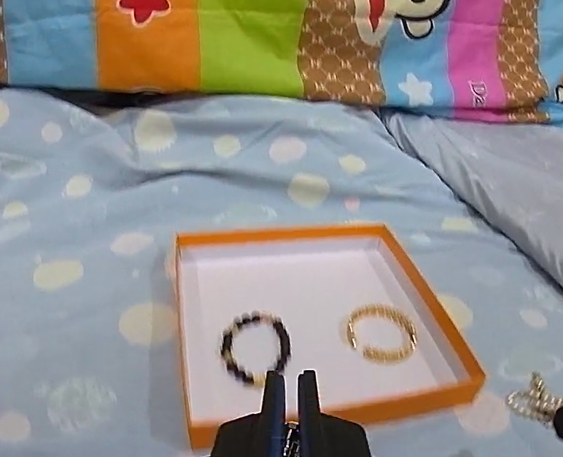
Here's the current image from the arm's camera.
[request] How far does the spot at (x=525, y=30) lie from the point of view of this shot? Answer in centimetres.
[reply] Roughly 73.4 centimetres from the viewpoint.
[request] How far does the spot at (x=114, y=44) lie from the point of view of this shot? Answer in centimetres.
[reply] Roughly 50.8 centimetres from the viewpoint.
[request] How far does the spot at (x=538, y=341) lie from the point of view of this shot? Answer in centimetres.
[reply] Roughly 35.3 centimetres from the viewpoint.
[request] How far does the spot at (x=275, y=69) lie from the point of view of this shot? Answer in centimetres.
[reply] Roughly 60.7 centimetres from the viewpoint.
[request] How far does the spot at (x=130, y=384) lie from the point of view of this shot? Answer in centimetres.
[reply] Roughly 29.4 centimetres from the viewpoint.
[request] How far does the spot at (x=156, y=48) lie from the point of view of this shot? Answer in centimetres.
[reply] Roughly 52.8 centimetres from the viewpoint.
